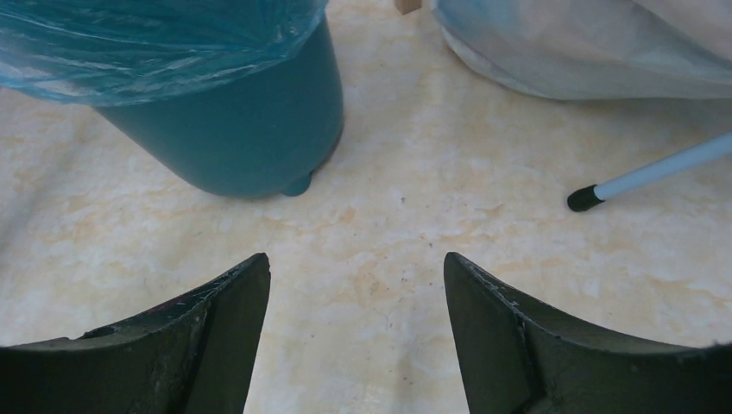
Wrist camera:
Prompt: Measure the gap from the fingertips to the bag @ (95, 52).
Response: 20 centimeters

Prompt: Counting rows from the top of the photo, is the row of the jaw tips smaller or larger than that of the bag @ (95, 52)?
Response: larger

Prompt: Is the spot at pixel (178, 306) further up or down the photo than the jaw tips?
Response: down

